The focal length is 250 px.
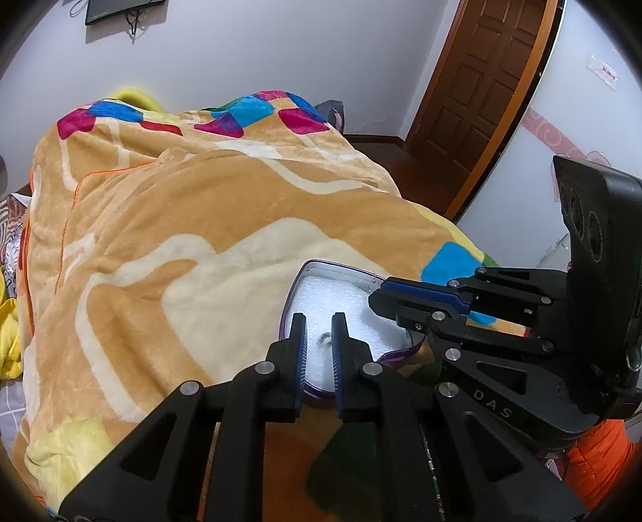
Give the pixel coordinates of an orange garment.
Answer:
[601, 458]

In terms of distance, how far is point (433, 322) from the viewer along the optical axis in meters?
0.113

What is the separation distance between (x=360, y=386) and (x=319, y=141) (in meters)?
0.576

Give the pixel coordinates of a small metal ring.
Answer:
[324,340]

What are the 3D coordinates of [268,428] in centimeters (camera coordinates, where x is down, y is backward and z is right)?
(10.0, -11.9, -3.2)

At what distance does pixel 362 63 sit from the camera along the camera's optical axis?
4.080 feet

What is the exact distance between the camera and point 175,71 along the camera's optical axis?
76.9 cm

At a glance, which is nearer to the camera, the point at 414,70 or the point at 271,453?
the point at 271,453

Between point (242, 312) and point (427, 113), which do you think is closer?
point (242, 312)

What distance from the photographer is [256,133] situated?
53.1 cm

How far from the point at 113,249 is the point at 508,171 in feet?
4.212

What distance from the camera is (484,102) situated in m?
1.191

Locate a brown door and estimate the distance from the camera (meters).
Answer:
(481, 92), 1.173 meters

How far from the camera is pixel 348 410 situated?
65 mm

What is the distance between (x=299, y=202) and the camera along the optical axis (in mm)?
246

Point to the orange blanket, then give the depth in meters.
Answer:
[180,209], 0.196 meters

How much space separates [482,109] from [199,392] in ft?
6.511

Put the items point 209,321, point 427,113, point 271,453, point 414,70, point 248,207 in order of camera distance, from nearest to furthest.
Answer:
point 271,453, point 209,321, point 248,207, point 414,70, point 427,113

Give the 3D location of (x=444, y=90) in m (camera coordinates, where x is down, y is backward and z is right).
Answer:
(-1.311, -1.414, 0.957)

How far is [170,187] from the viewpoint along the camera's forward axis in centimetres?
20.0

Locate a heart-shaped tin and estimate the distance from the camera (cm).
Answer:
(336, 266), 18.9 cm

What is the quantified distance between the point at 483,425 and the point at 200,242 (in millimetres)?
216
